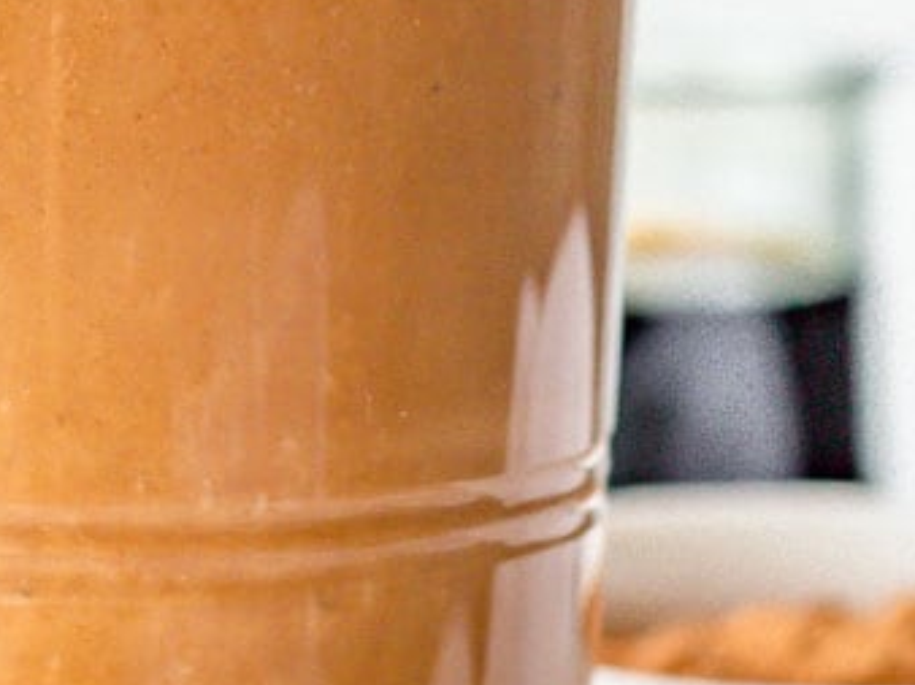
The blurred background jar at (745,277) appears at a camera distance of six hundred eighty-one millimetres.
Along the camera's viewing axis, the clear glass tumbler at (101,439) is four hundred twenty-nine millimetres out.
